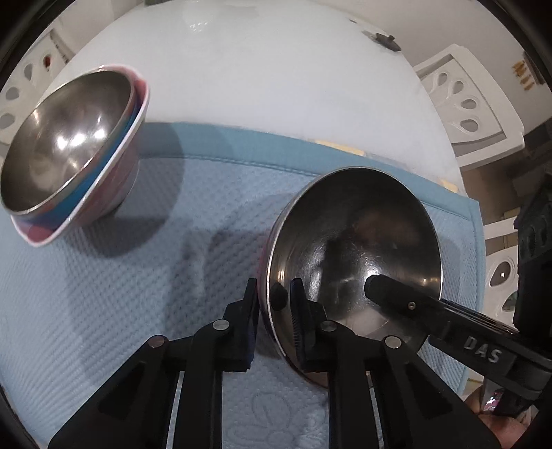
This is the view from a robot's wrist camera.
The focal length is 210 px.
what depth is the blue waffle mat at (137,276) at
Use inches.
It's about 4.9 in away.

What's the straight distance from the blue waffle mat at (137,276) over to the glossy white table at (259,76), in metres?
They're about 0.228 m apart.

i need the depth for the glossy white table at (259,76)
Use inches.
It's 7.5 in away.

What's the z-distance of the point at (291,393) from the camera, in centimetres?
Maybe 12.6 cm.

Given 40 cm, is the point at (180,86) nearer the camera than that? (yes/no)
Yes.

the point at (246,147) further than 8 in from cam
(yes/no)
No.

